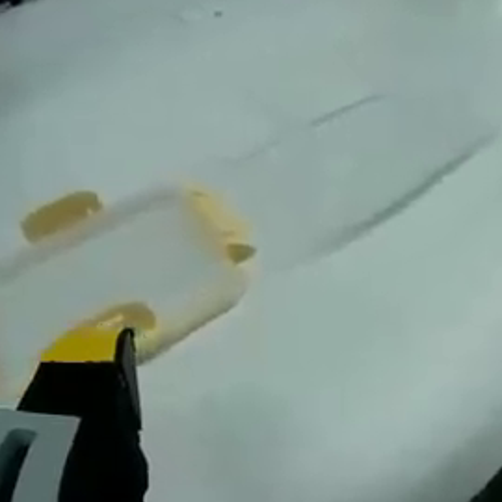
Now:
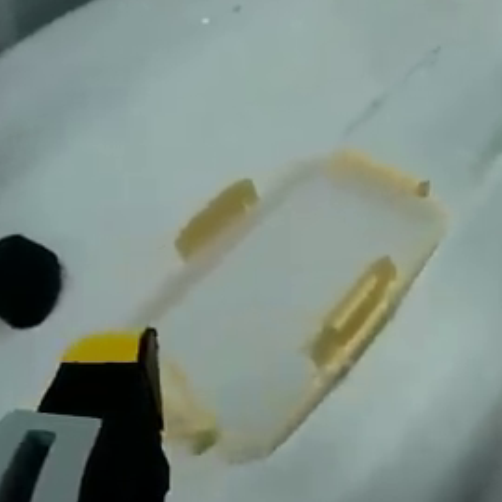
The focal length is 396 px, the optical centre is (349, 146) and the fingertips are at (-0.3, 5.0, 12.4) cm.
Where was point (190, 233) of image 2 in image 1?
[34, 221]
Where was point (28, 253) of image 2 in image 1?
out of view
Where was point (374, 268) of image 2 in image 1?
[124, 308]
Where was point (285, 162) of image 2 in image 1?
[153, 179]
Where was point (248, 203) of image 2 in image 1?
[92, 210]
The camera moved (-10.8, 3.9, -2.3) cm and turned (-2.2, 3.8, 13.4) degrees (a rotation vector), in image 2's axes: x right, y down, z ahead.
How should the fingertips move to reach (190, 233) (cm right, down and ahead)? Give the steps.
Same point in image 1: (34, 221)
Lens distortion: too large to triangulate
Estimated depth ≈ 20.0 cm
Right of the camera ≈ -8.6 cm
Down from the camera ≈ 4.7 cm
Offset = (right, down, depth) - fingertips = (-8.6, 4.7, 20.0) - (-0.3, 5.0, 12.4) = (-8.3, -0.3, 7.6) cm
Between the fingers? no
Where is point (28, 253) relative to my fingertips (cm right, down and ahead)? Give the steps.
Same point in image 1: out of view, so can't triangulate
Estimated depth ≈ 19.9 cm
Right of the camera ≈ -22.2 cm
Down from the camera ≈ 7.4 cm
Offset = (right, down, depth) - fingertips = (-22.2, 7.4, 19.9) - (-0.3, 5.0, 12.4) = (-21.9, 2.4, 7.5) cm
Between the fingers? no
